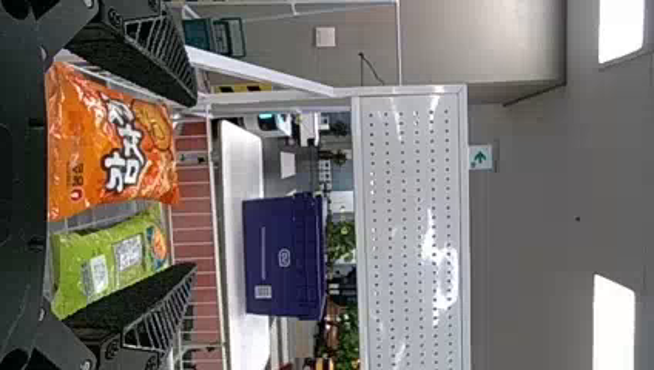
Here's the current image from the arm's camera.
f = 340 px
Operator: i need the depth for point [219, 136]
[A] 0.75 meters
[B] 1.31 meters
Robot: [B] 1.31 meters
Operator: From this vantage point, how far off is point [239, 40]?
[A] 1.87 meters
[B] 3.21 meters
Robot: [A] 1.87 meters
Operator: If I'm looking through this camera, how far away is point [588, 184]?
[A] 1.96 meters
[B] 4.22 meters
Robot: [A] 1.96 meters
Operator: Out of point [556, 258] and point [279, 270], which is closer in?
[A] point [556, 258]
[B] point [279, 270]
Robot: [B] point [279, 270]
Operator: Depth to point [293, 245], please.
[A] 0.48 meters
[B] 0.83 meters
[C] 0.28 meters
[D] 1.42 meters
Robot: [D] 1.42 meters
